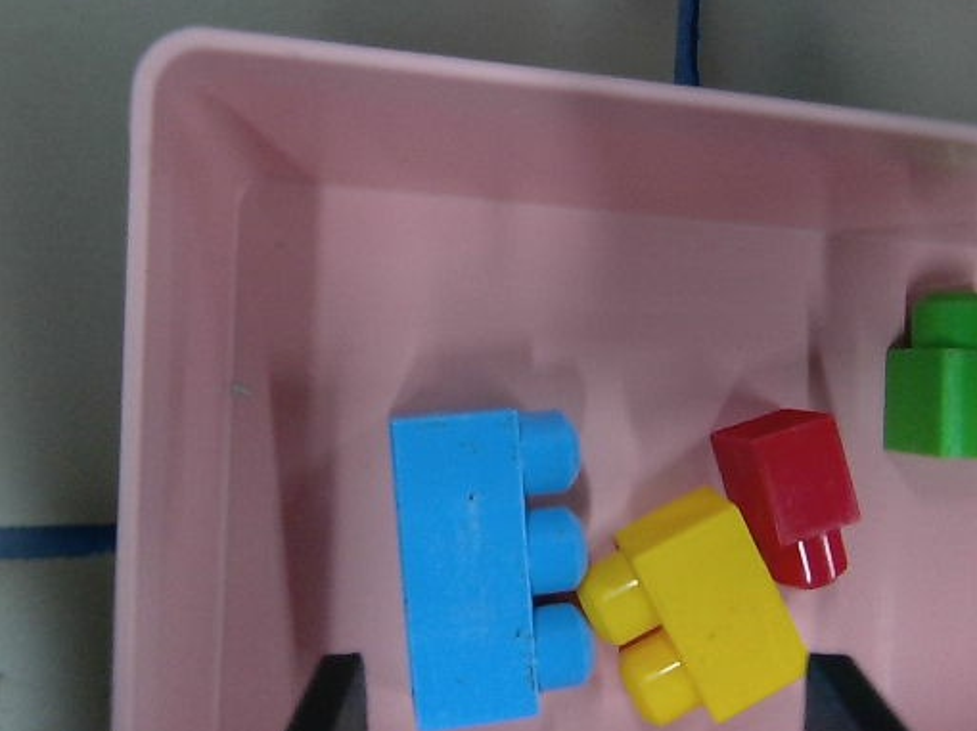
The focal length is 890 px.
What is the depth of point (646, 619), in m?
0.302
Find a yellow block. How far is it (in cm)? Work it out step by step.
Pixel: (686, 571)
Edges: (639, 521), (743, 708)
Size in the image = √((743 − 639)² + (708 − 521)²) = 214 px
Real size ≈ 7.1 cm
Depth = focal length × real size ÷ size in the image = 890 × 7.1 ÷ 214 = 29.5 cm
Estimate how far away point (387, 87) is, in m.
0.201
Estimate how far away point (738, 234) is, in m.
0.334
